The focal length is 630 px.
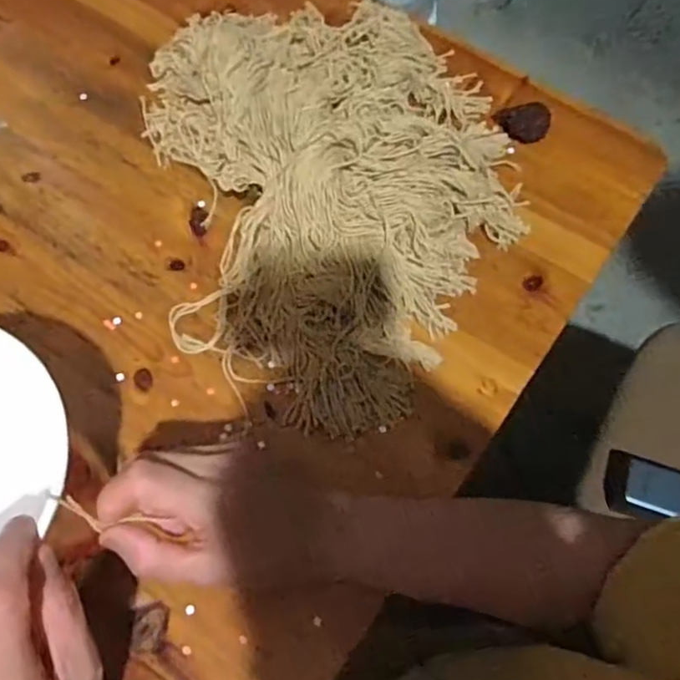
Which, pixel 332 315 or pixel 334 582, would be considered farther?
pixel 332 315

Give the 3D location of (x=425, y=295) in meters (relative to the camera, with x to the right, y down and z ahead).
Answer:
(0.063, -0.033, 0.460)

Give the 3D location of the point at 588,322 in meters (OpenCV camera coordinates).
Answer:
(0.499, -0.034, 1.253)

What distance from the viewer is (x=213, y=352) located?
46.2 centimetres

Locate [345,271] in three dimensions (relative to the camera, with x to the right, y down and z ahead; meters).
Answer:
(0.004, -0.048, 0.444)

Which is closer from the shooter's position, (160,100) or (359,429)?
(359,429)

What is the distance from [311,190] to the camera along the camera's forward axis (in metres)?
0.46

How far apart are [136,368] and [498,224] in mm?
294

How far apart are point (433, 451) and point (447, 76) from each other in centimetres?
34.0

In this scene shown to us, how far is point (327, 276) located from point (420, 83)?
0.719 ft

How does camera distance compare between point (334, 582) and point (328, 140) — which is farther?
point (328, 140)

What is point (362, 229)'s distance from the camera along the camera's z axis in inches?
17.55

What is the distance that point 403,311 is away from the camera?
18.01 inches

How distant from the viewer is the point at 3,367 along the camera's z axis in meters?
0.32

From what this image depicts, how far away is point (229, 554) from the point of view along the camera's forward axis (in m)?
0.32

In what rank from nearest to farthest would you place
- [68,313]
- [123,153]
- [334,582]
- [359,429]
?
1. [334,582]
2. [359,429]
3. [68,313]
4. [123,153]

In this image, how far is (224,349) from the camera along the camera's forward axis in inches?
18.15

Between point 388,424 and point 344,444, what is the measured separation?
0.108 feet

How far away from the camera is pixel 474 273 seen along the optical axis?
19.19 inches

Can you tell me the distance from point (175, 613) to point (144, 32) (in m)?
0.50

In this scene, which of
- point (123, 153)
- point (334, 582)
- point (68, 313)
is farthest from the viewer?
point (123, 153)

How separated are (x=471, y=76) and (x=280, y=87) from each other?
178 millimetres

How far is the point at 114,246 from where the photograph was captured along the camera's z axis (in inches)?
19.79
